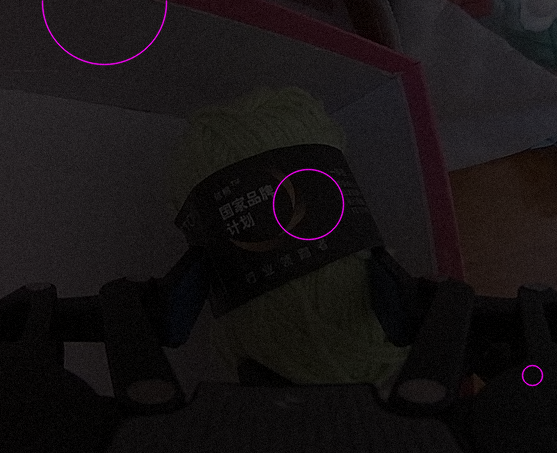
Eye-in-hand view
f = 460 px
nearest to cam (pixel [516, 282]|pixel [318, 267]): pixel [318, 267]
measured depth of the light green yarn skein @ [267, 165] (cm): 14
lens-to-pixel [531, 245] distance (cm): 51
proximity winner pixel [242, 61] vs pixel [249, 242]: pixel [249, 242]
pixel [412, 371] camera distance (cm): 7
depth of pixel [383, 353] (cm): 14
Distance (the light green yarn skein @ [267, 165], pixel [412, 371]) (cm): 9
